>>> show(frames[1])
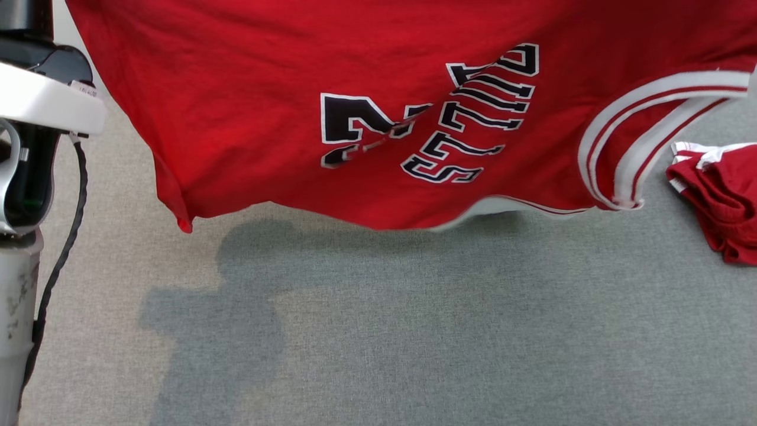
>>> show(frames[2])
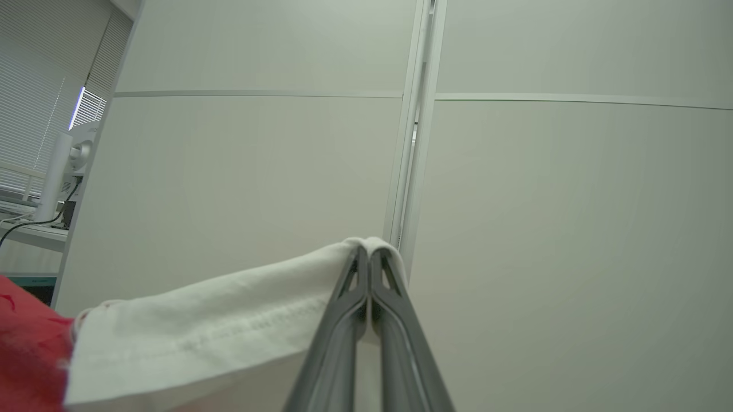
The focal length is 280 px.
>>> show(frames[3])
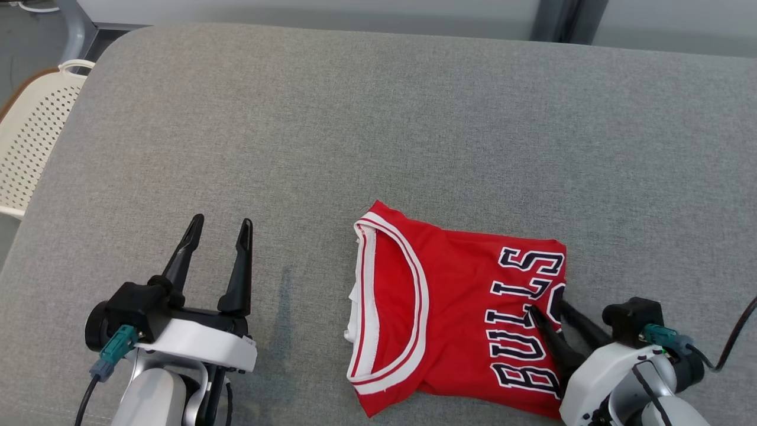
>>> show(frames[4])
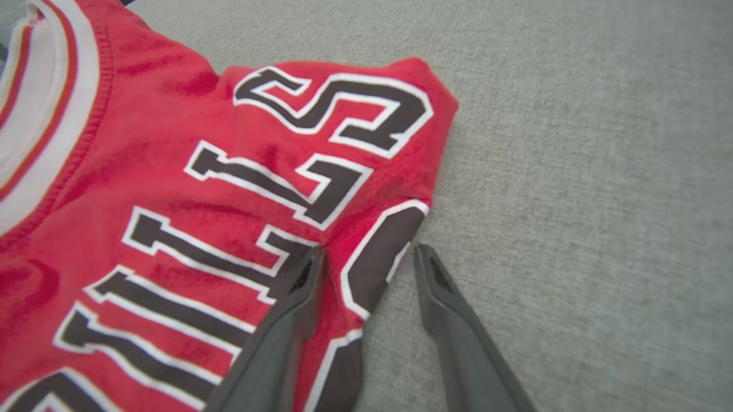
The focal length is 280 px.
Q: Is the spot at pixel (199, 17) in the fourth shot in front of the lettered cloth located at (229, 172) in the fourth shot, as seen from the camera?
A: no
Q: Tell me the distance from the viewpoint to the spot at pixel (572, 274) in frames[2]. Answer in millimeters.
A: I'd estimate 543 mm.
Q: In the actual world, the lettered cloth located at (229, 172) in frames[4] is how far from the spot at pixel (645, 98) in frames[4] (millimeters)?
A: Roughly 147 mm.
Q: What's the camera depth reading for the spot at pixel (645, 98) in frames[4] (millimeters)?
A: Looks like 95 mm.
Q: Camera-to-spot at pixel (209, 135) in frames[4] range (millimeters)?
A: Maybe 102 mm.
